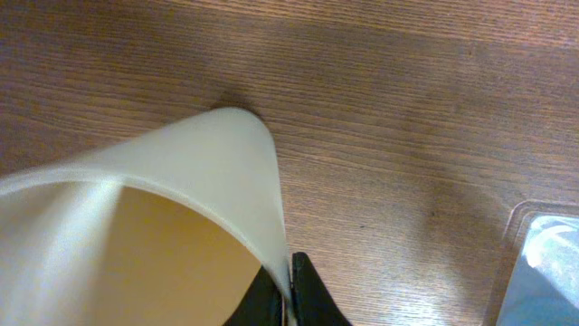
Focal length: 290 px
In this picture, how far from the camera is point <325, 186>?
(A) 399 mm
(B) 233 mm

(B) 233 mm

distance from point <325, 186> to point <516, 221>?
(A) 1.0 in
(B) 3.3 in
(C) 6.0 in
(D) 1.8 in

(C) 6.0 in

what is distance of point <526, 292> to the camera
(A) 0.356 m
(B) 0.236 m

(B) 0.236 m

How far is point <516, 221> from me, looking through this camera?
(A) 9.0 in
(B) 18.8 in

(A) 9.0 in

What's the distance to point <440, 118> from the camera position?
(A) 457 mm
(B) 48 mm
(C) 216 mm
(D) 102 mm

(C) 216 mm

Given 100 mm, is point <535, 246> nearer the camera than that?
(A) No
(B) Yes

(A) No

